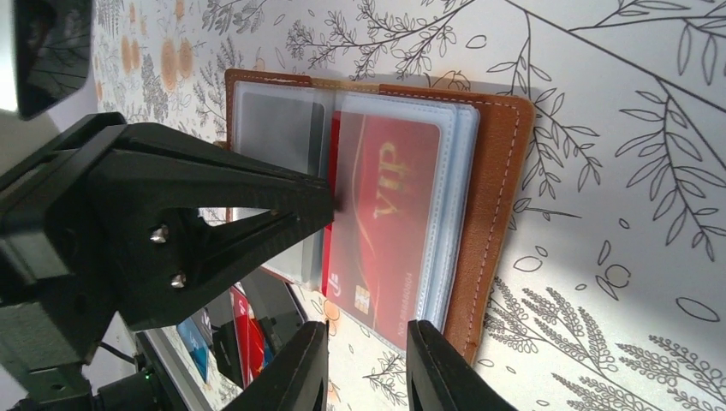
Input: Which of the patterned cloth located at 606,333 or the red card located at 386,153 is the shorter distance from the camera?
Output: The patterned cloth.
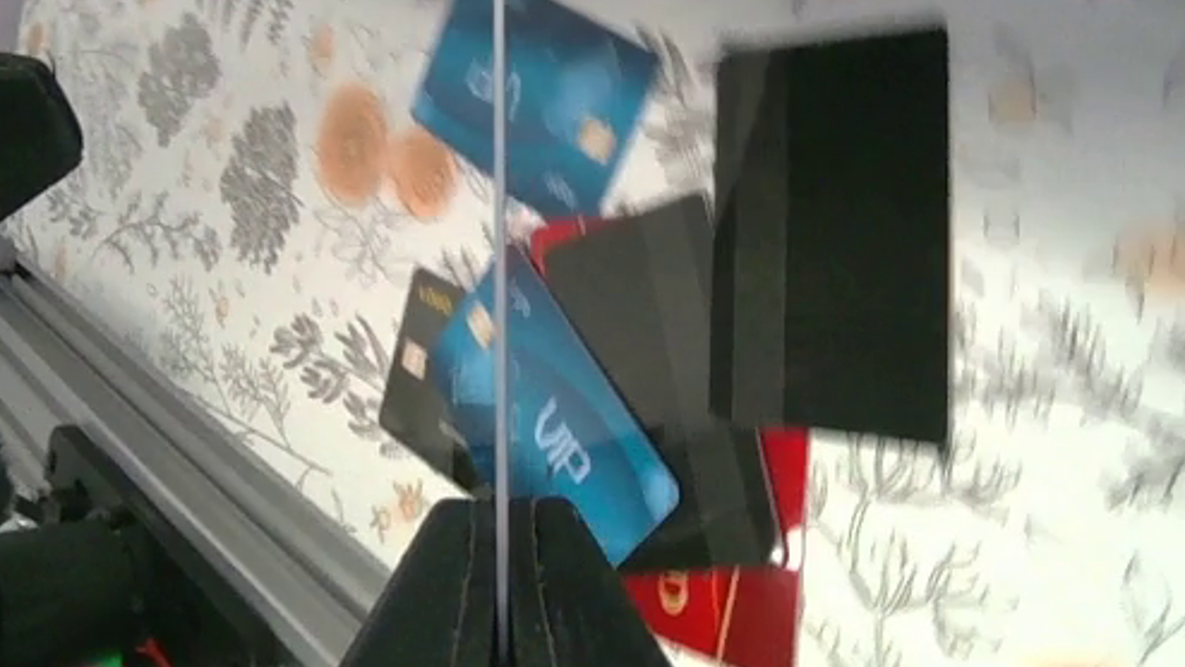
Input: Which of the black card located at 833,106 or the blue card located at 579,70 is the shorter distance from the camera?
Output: The black card.
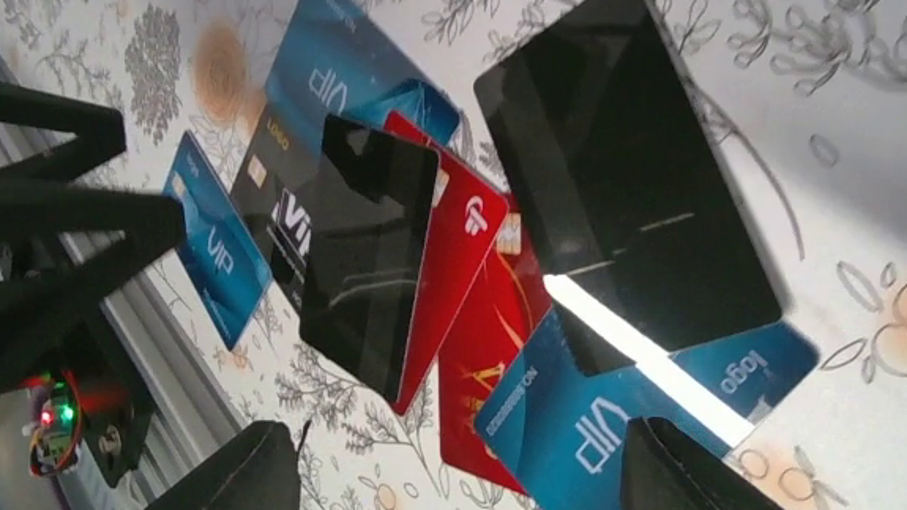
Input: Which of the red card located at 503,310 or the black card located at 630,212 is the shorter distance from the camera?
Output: The black card.
